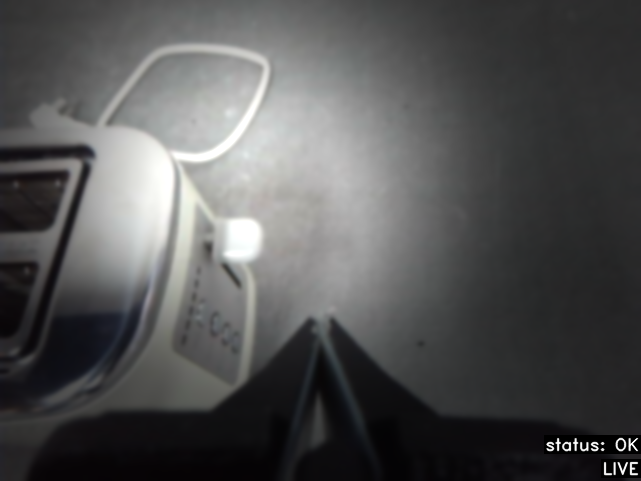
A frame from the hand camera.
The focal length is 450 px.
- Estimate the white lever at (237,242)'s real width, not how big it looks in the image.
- 29mm
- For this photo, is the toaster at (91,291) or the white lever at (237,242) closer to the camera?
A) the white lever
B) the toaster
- B
